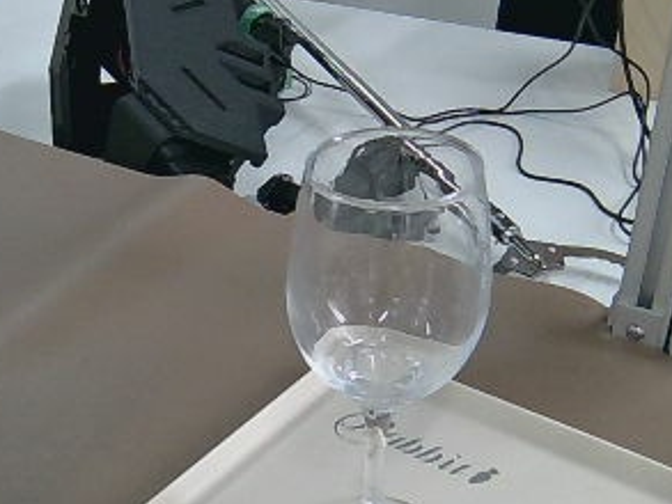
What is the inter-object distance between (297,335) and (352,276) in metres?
0.039

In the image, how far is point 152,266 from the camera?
0.712 m

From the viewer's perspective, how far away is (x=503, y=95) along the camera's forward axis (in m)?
1.233

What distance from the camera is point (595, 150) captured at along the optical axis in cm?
111.0

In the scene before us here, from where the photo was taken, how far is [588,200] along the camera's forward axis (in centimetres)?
102.0

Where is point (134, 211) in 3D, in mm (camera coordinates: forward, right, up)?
(779, -149, 30)

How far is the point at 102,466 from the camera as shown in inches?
21.24

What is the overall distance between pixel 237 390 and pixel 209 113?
14.68 inches

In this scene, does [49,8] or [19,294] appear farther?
[49,8]

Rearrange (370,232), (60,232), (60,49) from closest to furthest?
(370,232) → (60,232) → (60,49)

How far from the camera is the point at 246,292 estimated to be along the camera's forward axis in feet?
2.252

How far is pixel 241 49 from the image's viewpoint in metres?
1.012

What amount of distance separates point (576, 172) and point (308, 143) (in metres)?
0.267

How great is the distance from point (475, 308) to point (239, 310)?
0.289m

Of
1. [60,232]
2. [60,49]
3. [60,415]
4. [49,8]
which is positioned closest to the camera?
[60,415]

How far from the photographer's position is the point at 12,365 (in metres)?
0.615

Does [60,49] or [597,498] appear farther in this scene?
[60,49]

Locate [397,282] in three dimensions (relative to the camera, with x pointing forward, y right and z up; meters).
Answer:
(0.381, 0.021, -0.011)

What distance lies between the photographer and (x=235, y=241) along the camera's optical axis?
0.742 m

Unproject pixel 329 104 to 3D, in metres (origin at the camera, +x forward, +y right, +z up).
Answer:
(1.216, -0.009, 0.164)

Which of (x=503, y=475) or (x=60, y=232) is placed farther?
(x=60, y=232)

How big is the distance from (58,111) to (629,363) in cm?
53.2

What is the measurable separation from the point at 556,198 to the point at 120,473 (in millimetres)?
599
